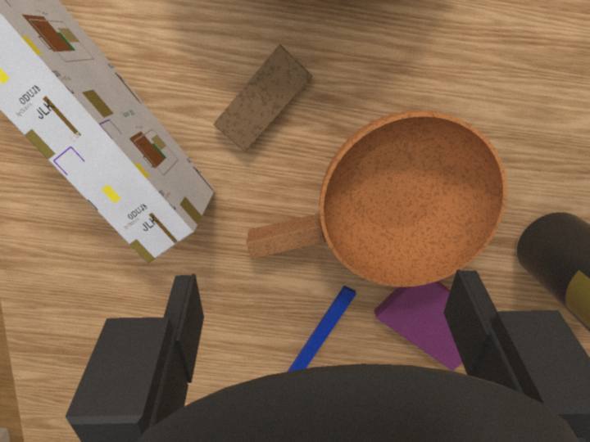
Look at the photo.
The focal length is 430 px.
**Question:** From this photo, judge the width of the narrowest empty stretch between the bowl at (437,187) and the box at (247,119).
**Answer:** 4.4 cm.

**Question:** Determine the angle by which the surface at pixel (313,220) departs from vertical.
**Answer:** 0°.

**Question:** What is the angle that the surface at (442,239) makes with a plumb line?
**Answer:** 37°.

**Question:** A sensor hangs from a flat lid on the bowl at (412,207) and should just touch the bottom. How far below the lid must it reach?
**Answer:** 4.0 cm.

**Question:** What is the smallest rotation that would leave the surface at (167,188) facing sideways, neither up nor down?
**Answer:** 0°.

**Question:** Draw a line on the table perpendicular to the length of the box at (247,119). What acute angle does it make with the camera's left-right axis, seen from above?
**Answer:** 44°.

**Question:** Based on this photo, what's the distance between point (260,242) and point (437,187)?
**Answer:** 13.1 cm.

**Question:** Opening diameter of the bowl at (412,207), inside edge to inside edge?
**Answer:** 11.0 cm.

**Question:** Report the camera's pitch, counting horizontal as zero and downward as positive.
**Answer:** 67°.

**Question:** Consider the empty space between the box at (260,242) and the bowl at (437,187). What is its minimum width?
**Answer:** 0.7 cm.

